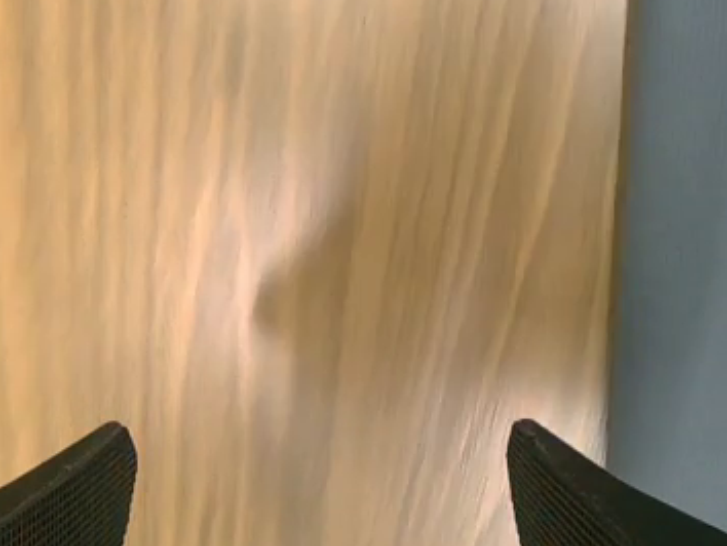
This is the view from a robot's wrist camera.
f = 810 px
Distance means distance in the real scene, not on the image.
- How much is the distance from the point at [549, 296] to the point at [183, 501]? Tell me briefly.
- Best guess: 0.105 m.
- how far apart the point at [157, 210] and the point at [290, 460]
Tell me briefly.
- 0.067 m
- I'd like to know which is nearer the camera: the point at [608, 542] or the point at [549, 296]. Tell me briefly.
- The point at [608, 542], I think.
